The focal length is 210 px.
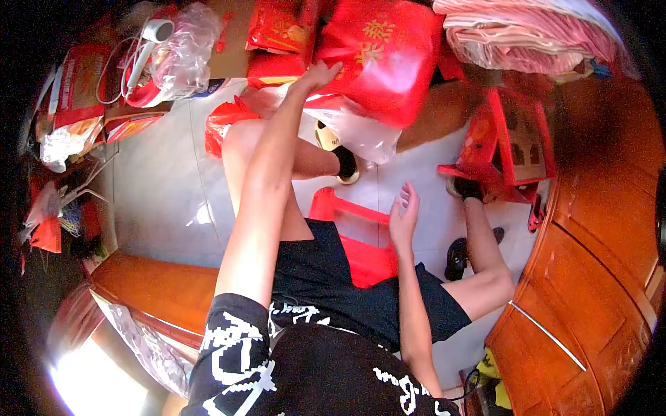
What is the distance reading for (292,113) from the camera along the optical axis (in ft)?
0.970

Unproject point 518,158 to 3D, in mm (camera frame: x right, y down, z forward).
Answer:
(572, -194, 519)

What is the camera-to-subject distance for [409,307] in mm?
434

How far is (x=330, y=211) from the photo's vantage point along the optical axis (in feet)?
2.376

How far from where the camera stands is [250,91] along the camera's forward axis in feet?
2.168

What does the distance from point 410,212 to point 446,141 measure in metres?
0.478

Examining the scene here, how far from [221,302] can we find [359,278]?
1.509 ft

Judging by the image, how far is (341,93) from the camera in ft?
1.459

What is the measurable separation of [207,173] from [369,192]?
0.763 metres

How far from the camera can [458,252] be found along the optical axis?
0.934 m

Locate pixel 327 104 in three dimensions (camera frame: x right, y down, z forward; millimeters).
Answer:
(-49, -299, 511)

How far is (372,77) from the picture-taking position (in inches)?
16.22

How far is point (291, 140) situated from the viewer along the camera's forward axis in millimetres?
287

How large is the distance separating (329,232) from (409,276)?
0.219 metres

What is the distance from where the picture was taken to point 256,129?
28.7 centimetres

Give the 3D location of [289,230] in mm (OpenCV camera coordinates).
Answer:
(-113, 26, 419)

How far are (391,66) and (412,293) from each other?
0.529 metres

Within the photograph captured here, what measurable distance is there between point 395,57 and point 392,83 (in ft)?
0.247
